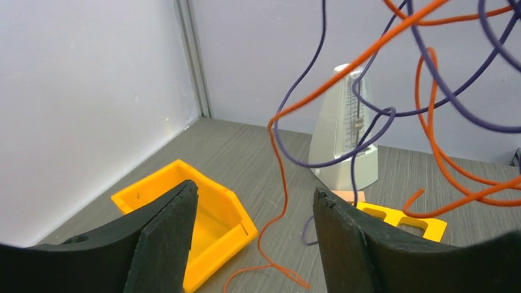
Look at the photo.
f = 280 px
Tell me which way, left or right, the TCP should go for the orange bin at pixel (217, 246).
left

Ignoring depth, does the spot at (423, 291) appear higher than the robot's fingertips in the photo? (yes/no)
no

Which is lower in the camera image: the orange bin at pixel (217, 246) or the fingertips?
the orange bin at pixel (217, 246)

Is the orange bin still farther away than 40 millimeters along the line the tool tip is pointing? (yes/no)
yes

